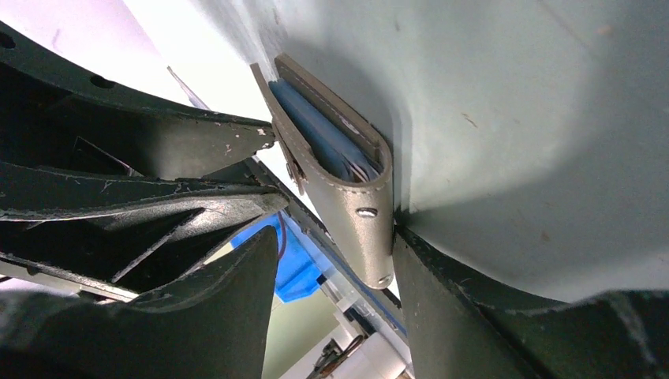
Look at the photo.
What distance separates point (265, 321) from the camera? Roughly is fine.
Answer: Seen from the camera, point (265, 321) lies at a depth of 5 inches.
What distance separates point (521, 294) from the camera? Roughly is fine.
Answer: Seen from the camera, point (521, 294) lies at a depth of 3 inches.
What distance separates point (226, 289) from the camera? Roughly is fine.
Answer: Seen from the camera, point (226, 289) lies at a depth of 3 inches.
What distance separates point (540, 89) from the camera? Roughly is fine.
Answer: Seen from the camera, point (540, 89) lies at a depth of 2 inches.
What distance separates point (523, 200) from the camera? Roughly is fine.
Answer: Seen from the camera, point (523, 200) lies at a depth of 3 inches.
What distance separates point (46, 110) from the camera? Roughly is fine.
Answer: Seen from the camera, point (46, 110) lies at a depth of 5 inches.
